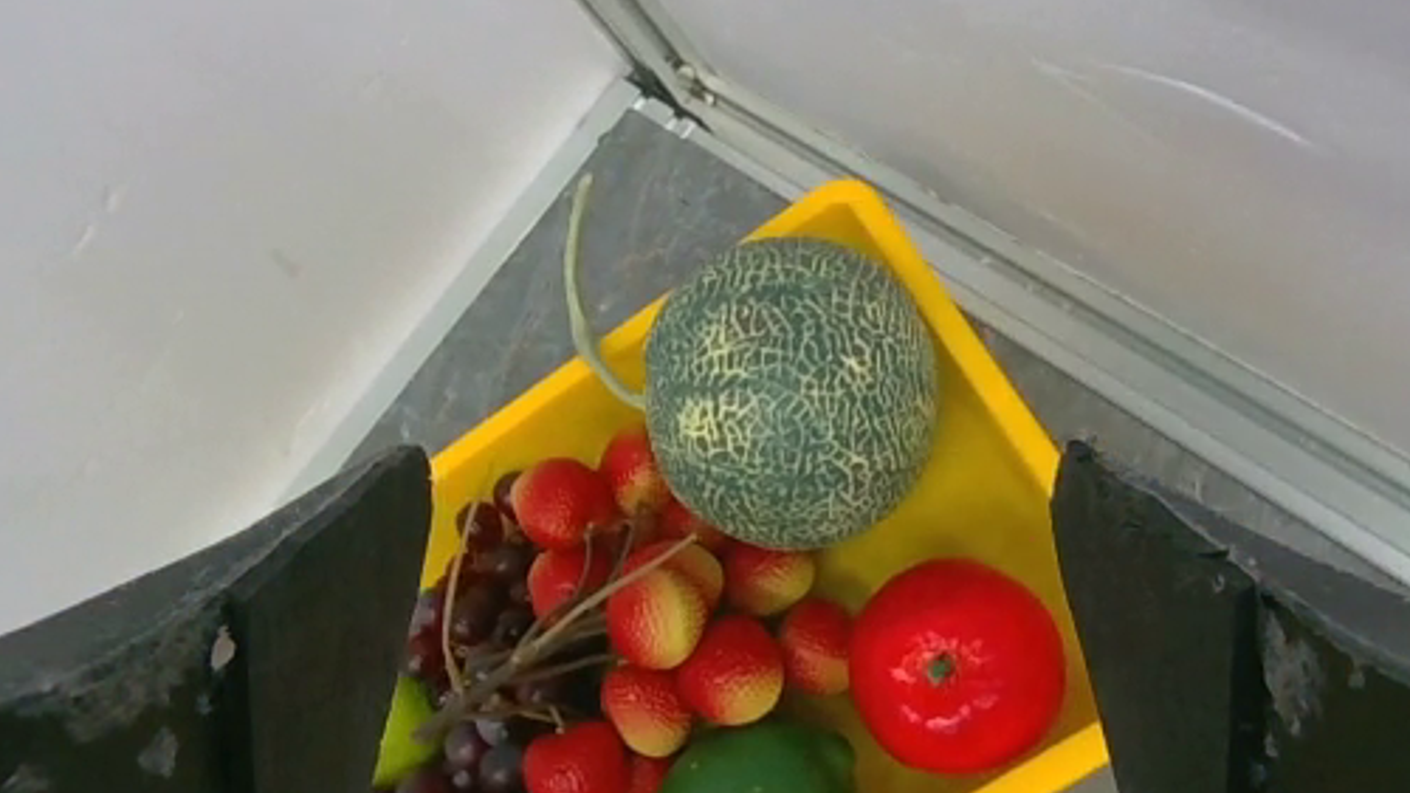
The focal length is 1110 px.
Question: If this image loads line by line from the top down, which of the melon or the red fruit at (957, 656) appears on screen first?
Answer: the melon

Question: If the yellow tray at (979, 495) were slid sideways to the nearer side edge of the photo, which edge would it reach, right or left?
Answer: right

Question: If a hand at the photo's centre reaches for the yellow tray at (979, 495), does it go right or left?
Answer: right

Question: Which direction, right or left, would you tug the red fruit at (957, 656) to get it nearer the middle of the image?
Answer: left

